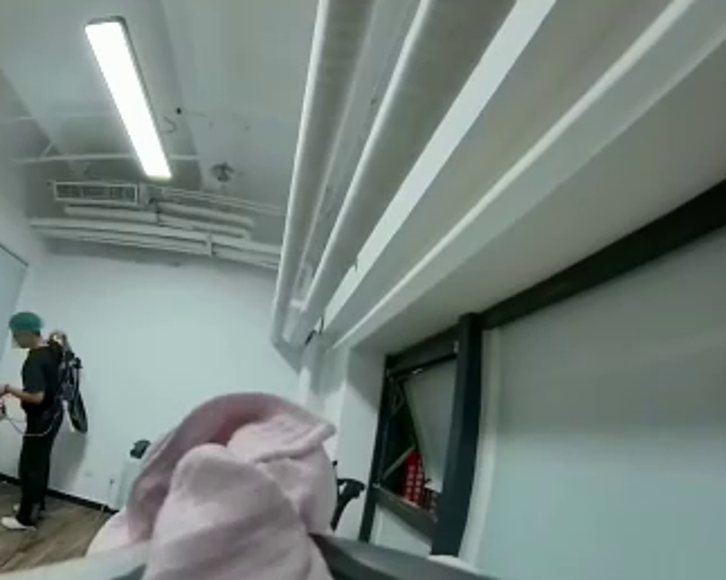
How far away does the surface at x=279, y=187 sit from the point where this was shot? Maybe 322 cm.
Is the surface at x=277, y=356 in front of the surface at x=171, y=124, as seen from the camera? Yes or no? No
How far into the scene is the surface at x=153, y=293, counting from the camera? Its depth is about 311 cm.
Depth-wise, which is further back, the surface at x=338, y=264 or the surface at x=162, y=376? The surface at x=162, y=376 is the farther one.
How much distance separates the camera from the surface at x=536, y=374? Maybe 116 cm.
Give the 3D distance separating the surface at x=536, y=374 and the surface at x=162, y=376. I get 310 cm.
